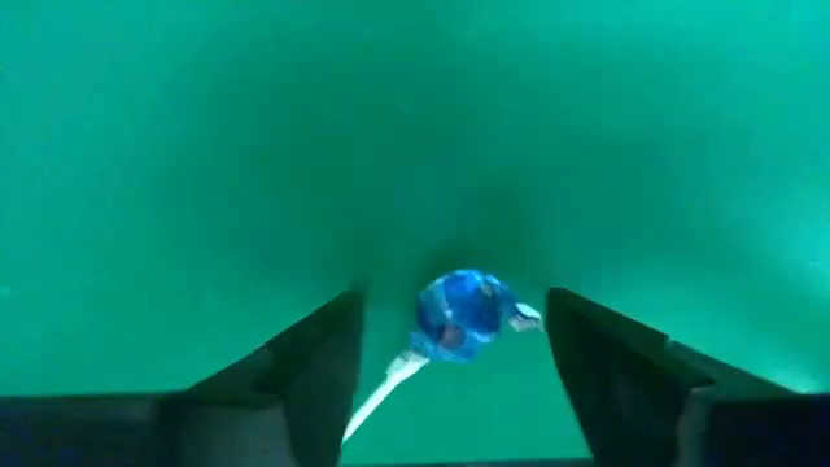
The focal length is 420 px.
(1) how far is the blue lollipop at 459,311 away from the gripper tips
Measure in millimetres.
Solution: 8
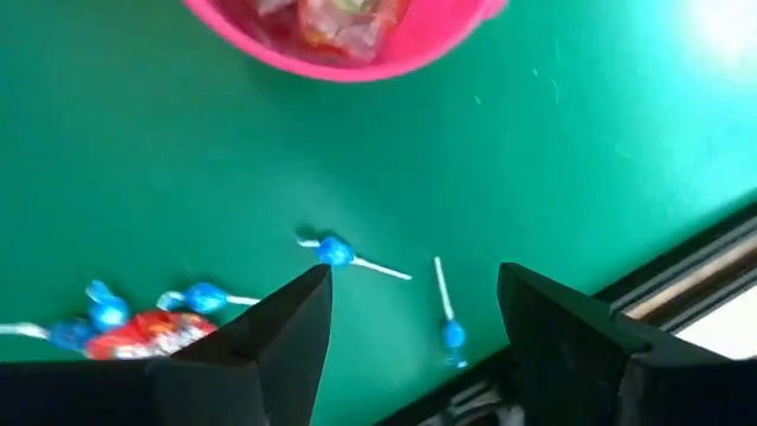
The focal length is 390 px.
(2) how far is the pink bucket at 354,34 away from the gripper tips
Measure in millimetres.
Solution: 129
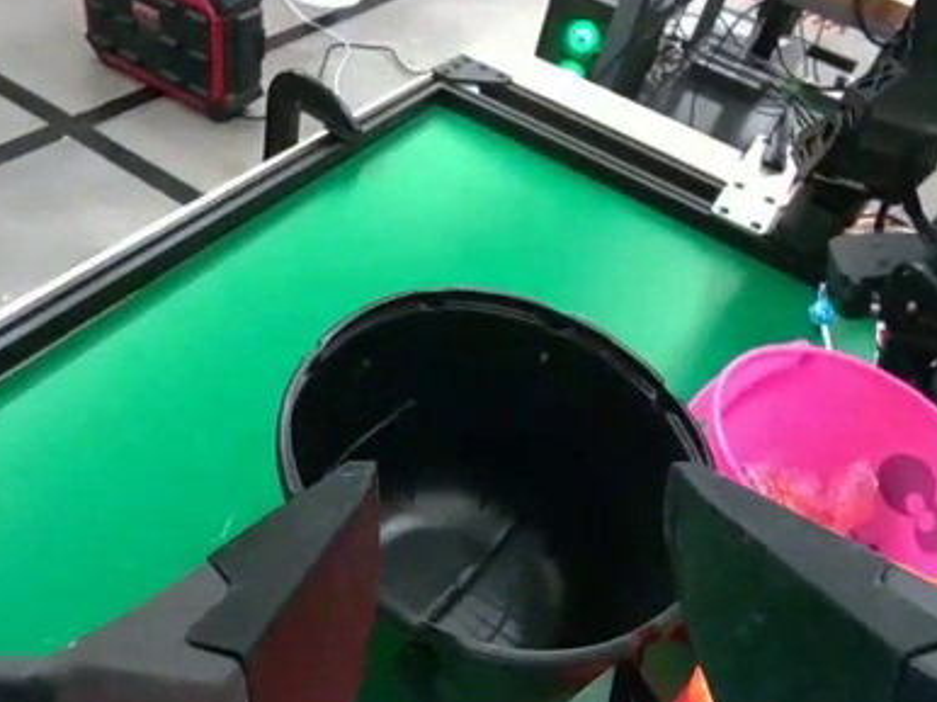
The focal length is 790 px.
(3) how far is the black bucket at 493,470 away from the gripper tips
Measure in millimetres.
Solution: 317
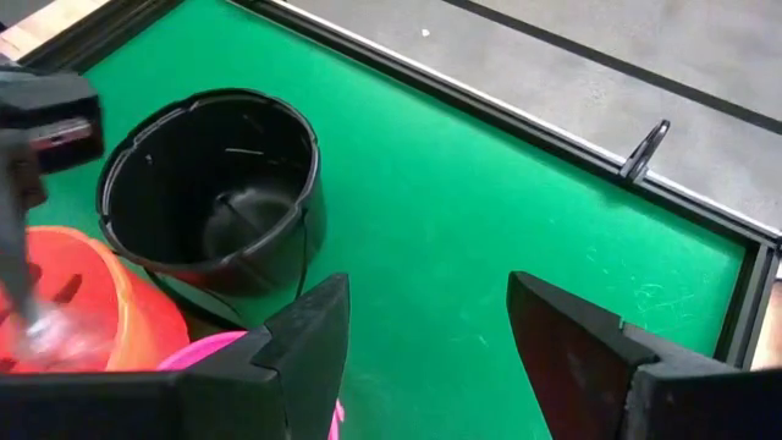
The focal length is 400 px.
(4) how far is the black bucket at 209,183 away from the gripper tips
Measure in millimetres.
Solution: 384
